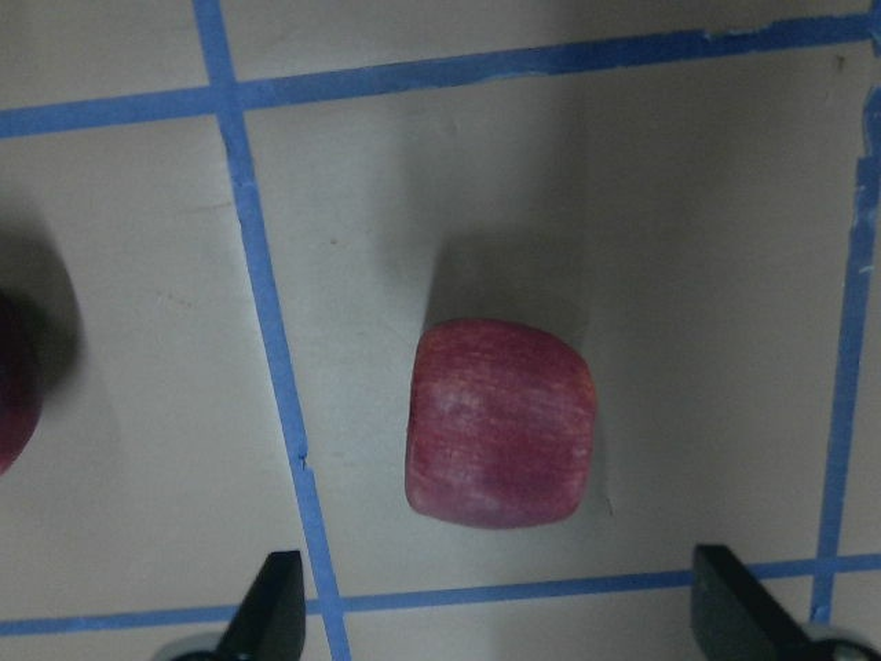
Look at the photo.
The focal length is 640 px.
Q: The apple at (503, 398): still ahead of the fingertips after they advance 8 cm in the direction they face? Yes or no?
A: no
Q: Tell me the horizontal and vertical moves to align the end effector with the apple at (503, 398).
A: 0.7 cm right, 3.0 cm up
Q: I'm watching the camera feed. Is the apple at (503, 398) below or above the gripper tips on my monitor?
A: above
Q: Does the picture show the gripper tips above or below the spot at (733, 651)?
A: above
